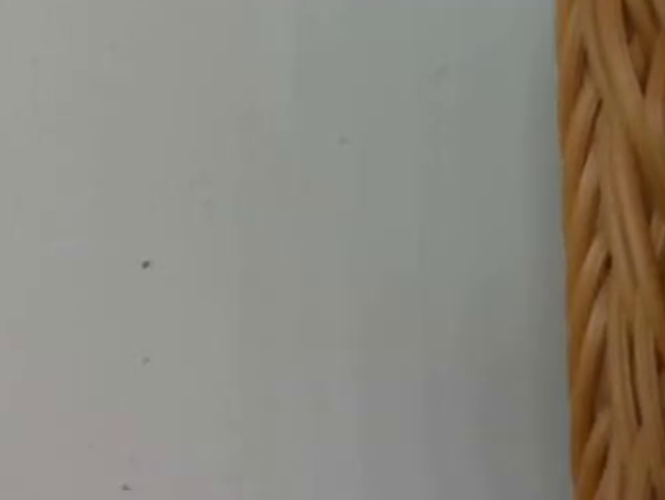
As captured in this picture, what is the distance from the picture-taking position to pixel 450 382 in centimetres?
22.0

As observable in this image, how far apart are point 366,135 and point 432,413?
0.052 metres

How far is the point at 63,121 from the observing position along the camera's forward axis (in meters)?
0.189

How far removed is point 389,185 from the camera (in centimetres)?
21.8

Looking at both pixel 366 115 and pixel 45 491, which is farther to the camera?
pixel 366 115

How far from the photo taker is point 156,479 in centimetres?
19.0

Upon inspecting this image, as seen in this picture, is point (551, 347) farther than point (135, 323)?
Yes

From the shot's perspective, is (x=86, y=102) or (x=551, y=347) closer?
(x=86, y=102)

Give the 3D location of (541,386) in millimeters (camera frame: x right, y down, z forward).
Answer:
(40, 26, 228)

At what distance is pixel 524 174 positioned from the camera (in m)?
0.232

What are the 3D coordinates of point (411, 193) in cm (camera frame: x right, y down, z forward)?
(1.5, -1.0, 22.0)

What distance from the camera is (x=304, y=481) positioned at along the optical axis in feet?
0.666

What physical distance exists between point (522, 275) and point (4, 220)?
97 millimetres

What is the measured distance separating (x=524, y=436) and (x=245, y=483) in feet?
0.190

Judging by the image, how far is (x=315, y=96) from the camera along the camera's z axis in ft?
0.696

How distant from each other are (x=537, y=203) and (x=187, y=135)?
0.239 ft

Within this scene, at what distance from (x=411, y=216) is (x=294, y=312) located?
0.100 ft

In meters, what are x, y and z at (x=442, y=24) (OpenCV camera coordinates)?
(0.021, -0.043, 0.227)

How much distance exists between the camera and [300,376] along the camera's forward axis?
8.06 inches

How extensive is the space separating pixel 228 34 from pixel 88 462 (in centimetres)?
7.4

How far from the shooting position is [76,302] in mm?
187
